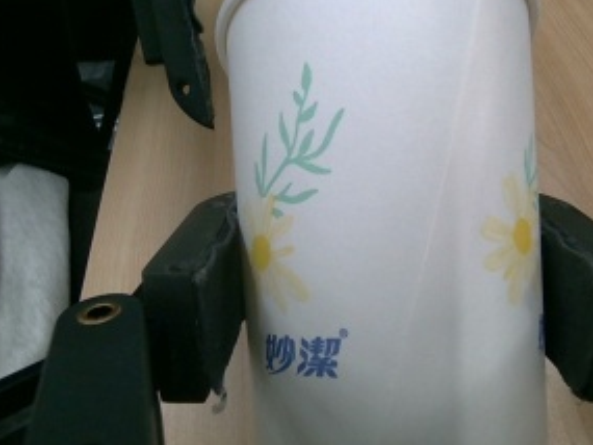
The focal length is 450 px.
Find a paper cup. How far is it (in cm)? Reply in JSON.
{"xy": [375, 38], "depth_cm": 7.1}
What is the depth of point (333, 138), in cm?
7.2
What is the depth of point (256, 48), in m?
0.080
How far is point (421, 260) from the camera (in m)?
0.070
